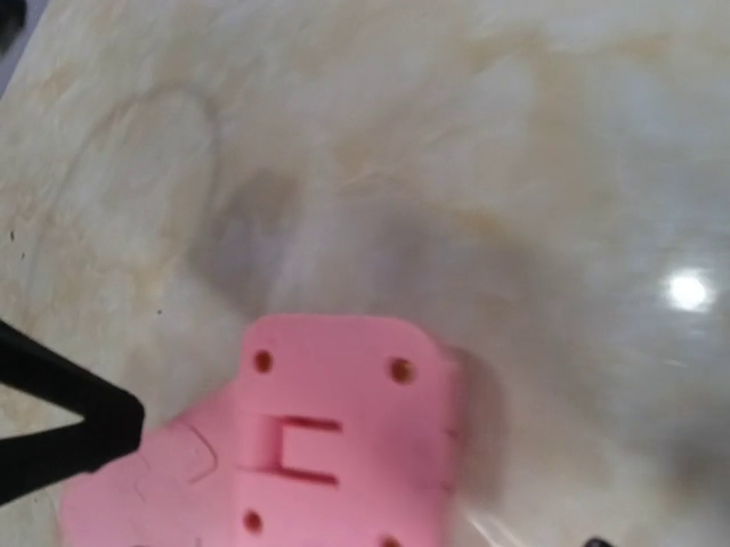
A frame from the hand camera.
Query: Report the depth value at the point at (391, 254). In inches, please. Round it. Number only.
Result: 7
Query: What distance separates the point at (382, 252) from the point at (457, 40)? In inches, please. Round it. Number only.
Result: 3
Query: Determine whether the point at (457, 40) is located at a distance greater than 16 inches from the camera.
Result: no
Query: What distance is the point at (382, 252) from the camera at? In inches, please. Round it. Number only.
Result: 7
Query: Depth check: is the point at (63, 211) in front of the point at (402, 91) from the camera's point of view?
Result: no
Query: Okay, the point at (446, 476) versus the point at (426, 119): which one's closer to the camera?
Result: point at (446, 476)
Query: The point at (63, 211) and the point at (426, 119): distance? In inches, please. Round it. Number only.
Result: 9
